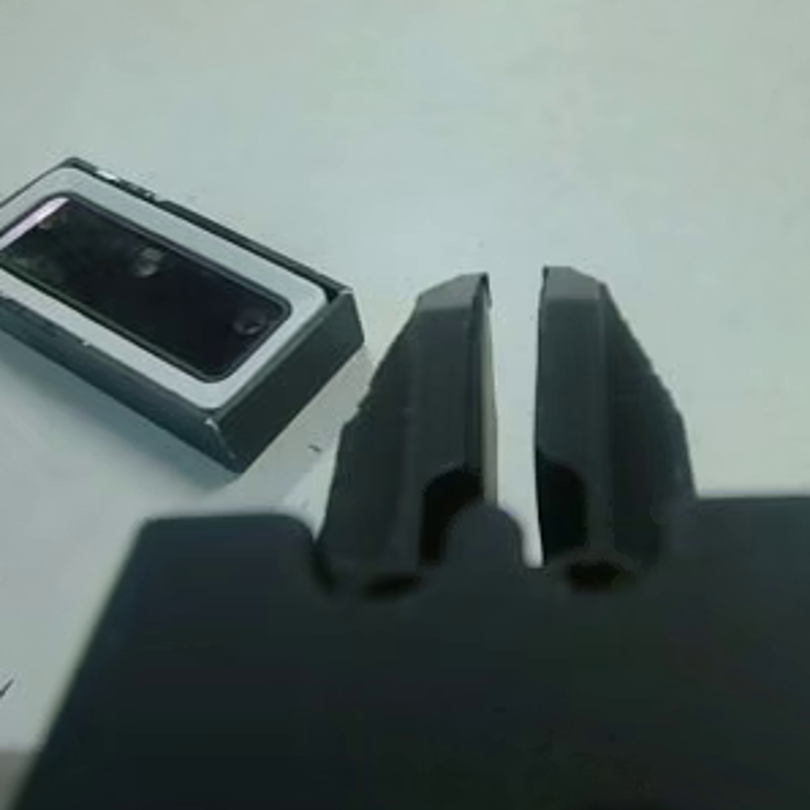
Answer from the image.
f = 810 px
**I'm curious how wide the shallow white-lined black box at (148, 297) is.
a: 3 cm
b: 5 cm**
b

**the depth at the shallow white-lined black box at (148, 297)?
a: 21 cm
b: 42 cm
c: 10 cm**
a

